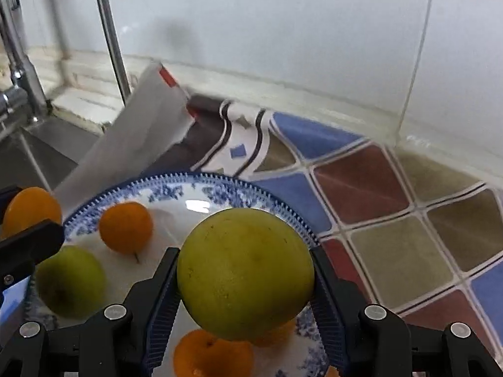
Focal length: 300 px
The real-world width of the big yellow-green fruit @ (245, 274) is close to 4.6 cm.
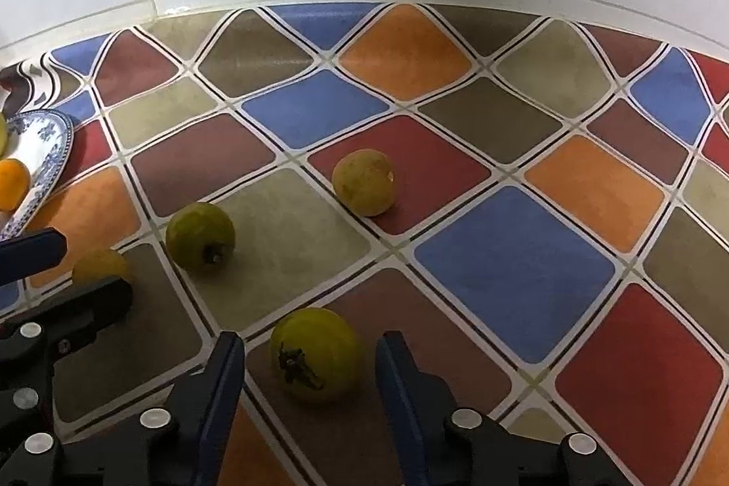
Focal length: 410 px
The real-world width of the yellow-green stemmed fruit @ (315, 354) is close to 2.6 cm.
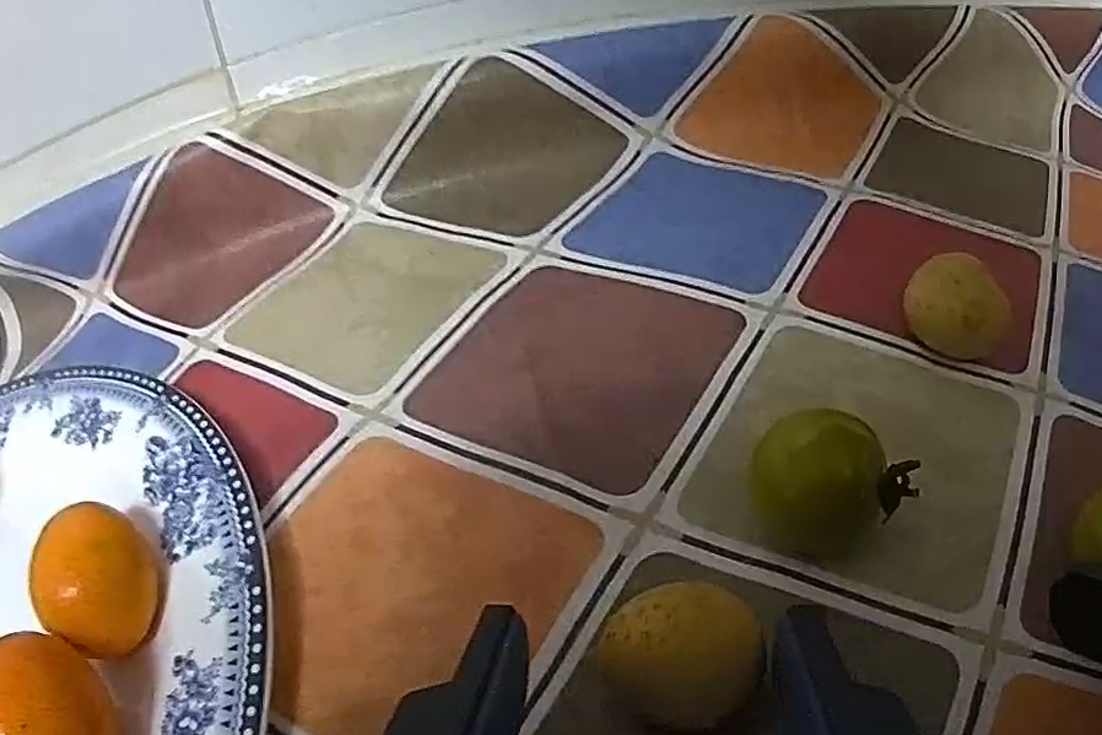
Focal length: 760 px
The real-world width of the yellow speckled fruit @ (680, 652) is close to 2.7 cm.
